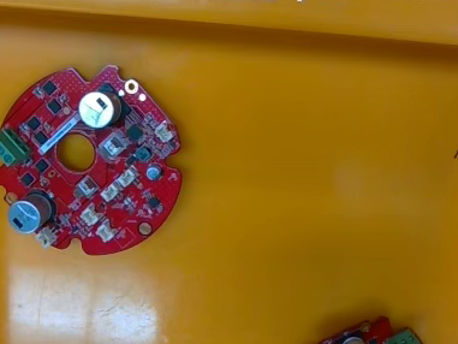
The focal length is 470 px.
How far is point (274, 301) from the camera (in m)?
0.272
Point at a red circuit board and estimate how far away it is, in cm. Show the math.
Location: (135, 212)
Endpoints: (29, 89), (150, 234)
Size in pixels = √((150 - 29)² + (234 - 89)²) = 189 px
Real size ≈ 9.0 cm
Depth = focal length × real size / size in pixels = 470 × 9.0 / 189 = 22.4 cm
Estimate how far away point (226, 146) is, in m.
0.238
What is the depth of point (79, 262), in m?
0.259
